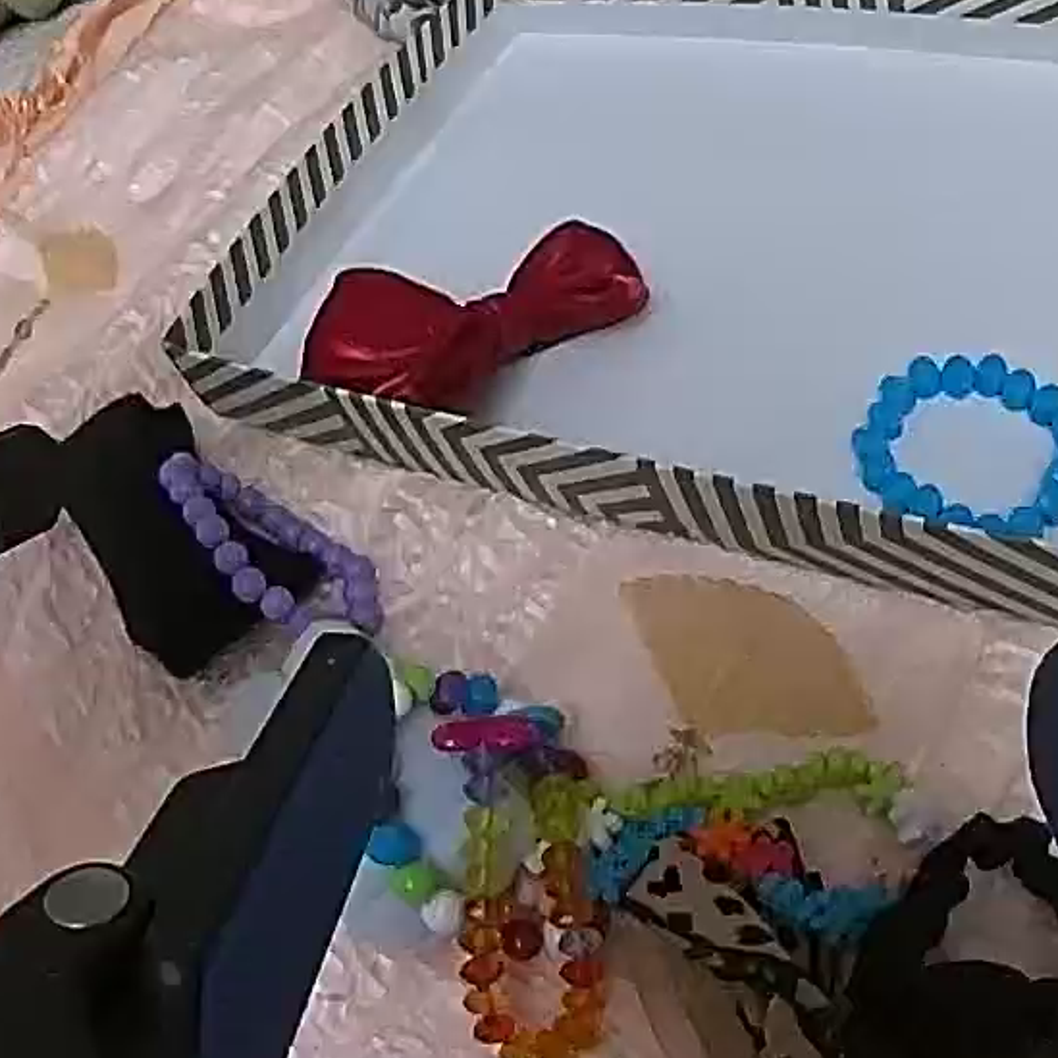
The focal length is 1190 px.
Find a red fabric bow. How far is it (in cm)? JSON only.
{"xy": [388, 332], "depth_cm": 35.7}
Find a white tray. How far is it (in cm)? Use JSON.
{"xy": [848, 176], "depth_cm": 39.6}
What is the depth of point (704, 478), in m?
0.279
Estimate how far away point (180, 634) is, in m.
0.292
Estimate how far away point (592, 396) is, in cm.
35.3
